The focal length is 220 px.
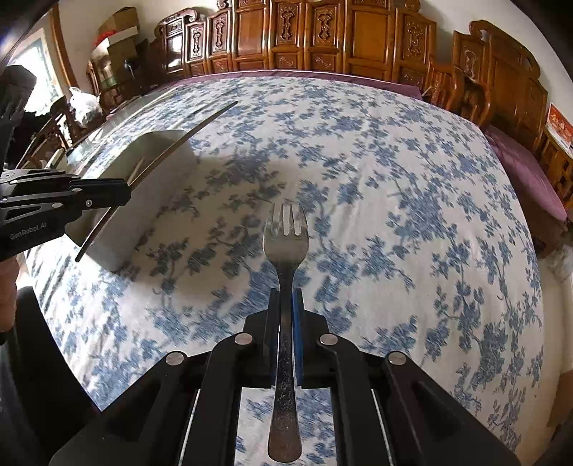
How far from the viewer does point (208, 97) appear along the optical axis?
47.7 centimetres

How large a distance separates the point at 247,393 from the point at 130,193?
17.8 centimetres

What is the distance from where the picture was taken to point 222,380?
0.189 feet

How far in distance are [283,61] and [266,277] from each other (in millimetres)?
1324

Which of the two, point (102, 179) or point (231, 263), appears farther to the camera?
point (231, 263)

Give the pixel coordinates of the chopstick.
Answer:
(174, 147)

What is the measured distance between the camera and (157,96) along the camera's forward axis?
621 millimetres

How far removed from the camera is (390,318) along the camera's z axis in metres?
0.158

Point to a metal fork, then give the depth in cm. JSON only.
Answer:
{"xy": [285, 244], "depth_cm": 12.8}

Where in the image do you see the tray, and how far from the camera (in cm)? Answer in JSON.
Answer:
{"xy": [118, 237], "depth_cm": 18.8}

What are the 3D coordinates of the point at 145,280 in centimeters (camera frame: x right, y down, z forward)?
(-14.3, 4.0, 19.3)

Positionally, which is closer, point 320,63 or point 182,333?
point 182,333

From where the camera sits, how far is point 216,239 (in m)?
0.215

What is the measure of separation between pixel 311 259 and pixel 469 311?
0.552ft

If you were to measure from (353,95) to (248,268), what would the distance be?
1.523 feet

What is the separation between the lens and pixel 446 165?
264 mm

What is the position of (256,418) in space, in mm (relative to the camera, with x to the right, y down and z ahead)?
(-21, 130, 124)

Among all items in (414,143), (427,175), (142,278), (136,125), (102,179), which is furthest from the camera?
(136,125)

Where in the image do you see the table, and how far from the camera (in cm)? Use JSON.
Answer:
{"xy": [394, 179], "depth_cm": 24.6}

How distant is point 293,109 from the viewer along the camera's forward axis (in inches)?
14.69

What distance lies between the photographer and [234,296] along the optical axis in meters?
0.181
